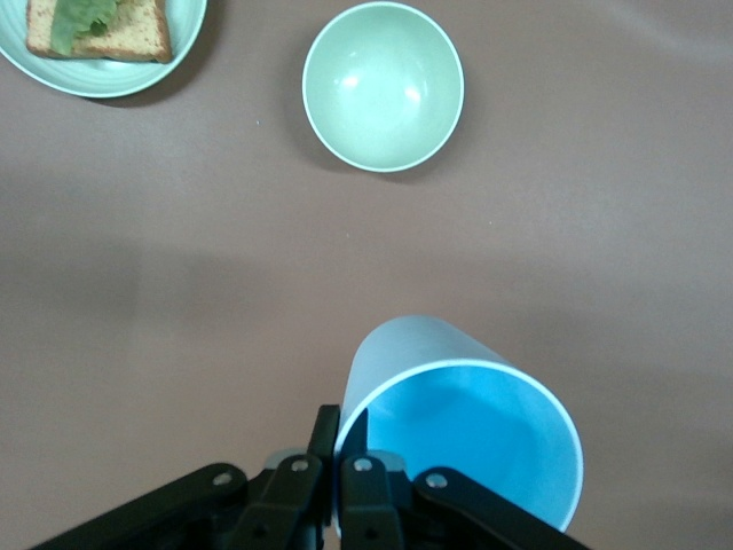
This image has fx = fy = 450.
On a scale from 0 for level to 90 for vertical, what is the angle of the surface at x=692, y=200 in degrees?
0
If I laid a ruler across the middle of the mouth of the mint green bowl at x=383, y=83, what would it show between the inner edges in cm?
12.6
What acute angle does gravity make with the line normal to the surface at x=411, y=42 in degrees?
56
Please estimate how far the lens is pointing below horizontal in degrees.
80
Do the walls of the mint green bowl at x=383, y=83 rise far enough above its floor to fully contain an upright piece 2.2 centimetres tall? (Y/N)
Y
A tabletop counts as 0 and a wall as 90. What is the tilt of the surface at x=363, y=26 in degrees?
62
